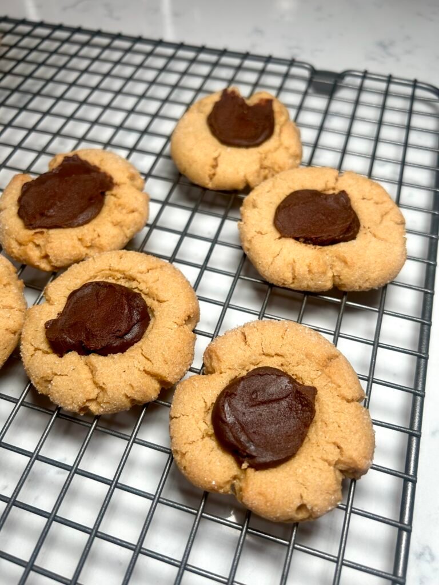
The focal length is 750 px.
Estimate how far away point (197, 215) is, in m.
0.315
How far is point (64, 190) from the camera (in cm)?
28.9
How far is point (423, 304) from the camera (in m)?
0.279
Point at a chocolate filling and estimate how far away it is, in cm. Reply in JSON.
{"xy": [98, 320], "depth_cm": 25.3}
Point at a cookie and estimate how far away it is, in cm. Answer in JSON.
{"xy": [270, 421], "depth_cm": 23.2}
